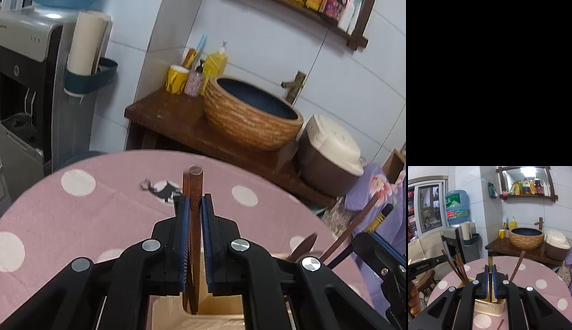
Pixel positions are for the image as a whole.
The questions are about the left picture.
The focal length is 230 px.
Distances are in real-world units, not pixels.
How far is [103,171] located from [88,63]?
0.30 metres

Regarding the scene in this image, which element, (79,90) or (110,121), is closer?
(79,90)

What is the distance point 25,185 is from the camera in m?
0.72

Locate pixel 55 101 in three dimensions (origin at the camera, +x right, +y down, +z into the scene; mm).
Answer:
(-438, -178, 556)

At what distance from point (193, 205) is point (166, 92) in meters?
0.87

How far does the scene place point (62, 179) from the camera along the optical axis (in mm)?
385

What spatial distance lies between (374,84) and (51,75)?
4.381 ft

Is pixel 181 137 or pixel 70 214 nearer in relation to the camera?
pixel 70 214

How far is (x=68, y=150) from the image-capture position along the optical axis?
754mm

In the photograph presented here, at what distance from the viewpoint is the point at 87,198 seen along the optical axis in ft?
1.24

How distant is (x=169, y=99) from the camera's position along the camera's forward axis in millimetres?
868

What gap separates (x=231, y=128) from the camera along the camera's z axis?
0.71 meters

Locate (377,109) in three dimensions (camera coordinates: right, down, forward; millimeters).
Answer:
(914, -258, 907)

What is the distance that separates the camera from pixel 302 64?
0.91 m

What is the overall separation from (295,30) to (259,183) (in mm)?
730

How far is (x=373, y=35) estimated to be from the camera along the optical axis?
727 mm

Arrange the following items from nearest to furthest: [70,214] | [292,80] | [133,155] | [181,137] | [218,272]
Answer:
[218,272] → [70,214] → [133,155] → [181,137] → [292,80]

